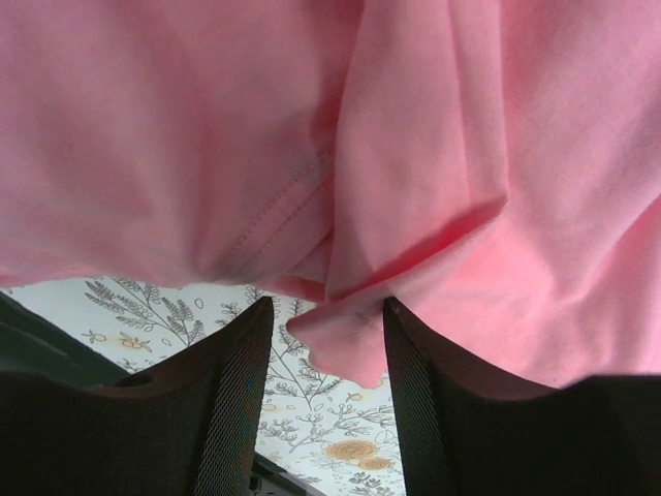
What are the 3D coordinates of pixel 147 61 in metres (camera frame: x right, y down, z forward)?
(-0.041, -0.042, 0.089)

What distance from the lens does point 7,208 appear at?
0.333 feet

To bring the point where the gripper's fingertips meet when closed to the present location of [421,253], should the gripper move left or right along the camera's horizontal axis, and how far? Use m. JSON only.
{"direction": "right", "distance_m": 0.029}

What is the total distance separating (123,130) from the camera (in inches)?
3.74

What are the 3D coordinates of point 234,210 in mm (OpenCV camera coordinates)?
(-27, -12, 115)

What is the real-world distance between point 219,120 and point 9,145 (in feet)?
0.155

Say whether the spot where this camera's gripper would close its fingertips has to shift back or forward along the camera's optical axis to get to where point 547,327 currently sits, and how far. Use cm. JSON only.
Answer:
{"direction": "forward", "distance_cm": 3.5}

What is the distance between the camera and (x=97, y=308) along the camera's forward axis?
0.577 feet

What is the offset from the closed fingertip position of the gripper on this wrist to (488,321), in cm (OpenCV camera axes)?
(7.5, 1.3, 3.9)

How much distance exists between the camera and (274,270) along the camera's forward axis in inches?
4.99

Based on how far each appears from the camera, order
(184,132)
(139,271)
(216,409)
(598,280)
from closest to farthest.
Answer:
(216,409) → (184,132) → (139,271) → (598,280)

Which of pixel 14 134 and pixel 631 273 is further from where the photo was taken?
pixel 631 273

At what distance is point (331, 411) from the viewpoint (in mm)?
259

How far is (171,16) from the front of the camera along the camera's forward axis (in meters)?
0.086

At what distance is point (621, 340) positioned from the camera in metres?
0.166

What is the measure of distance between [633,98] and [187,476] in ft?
0.380

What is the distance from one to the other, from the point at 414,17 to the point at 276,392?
20.9 cm

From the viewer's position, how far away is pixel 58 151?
94mm

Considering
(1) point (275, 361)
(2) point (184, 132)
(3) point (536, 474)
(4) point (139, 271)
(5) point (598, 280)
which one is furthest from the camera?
(1) point (275, 361)

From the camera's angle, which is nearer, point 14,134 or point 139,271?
point 14,134

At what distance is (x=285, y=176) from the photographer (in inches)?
4.45

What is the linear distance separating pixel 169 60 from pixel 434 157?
0.066 metres

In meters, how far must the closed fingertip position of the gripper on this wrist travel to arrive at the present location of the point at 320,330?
0.010

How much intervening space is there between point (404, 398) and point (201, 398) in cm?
5.6

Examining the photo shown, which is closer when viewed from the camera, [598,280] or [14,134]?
[14,134]

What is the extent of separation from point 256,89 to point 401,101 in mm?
36

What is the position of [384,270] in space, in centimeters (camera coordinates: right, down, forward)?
(1.7, 0.6, 12.8)
